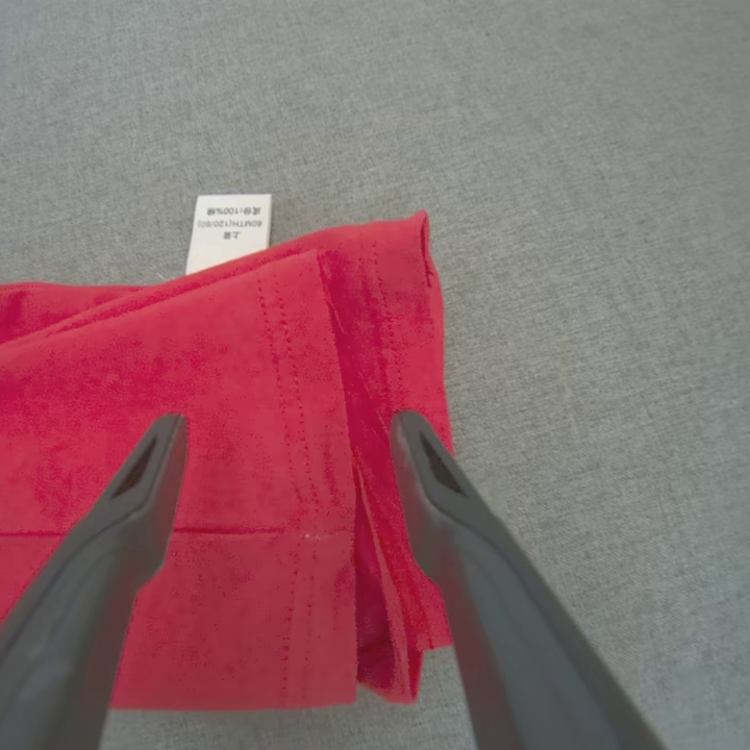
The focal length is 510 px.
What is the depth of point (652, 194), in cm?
16.9
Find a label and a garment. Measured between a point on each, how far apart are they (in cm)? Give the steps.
Label: pixel (229, 231), depth ≈ 16.6 cm
Garment: pixel (4, 417), depth ≈ 15.4 cm
Difference in the image plane ≈ 9.0 cm
Depth difference = 16.6 - 15.4 = 1.2 cm
Straight-line distance = sqrt(difference in the image plane^2 + depth difference^2) = sqrt(9.0^2 + 1.2^2) = 9.1 cm
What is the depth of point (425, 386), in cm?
14.7
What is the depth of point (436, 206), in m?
0.172
